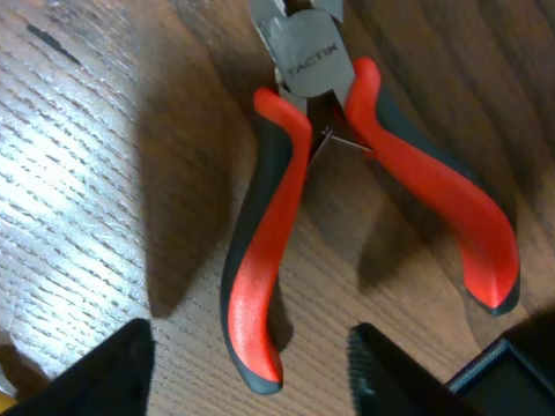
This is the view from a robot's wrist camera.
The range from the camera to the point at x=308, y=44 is 7.2 centimetres.
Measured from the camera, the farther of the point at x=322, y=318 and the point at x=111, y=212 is the point at x=322, y=318.
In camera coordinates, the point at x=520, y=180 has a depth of 10.1 centimetres.
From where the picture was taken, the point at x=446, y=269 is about 11.0 centimetres away.
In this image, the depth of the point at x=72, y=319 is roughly 9.5 centimetres.
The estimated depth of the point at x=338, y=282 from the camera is 10.5 centimetres.
